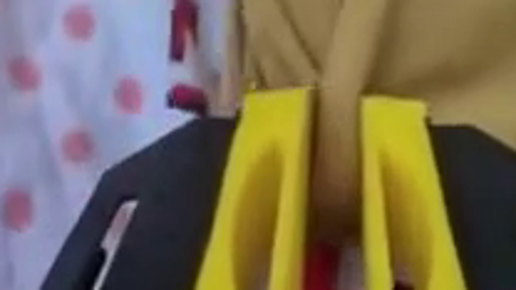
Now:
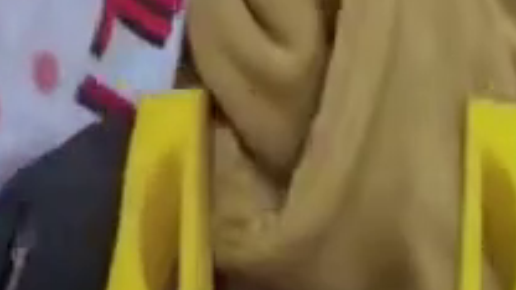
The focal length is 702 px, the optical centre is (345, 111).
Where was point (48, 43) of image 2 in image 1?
[125, 70]
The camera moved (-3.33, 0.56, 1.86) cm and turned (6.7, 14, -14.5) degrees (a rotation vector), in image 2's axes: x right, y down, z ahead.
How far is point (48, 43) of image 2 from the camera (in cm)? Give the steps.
In image 1: (125, 70)
Lens distortion: too large to triangulate
Depth ~ 12.7 cm
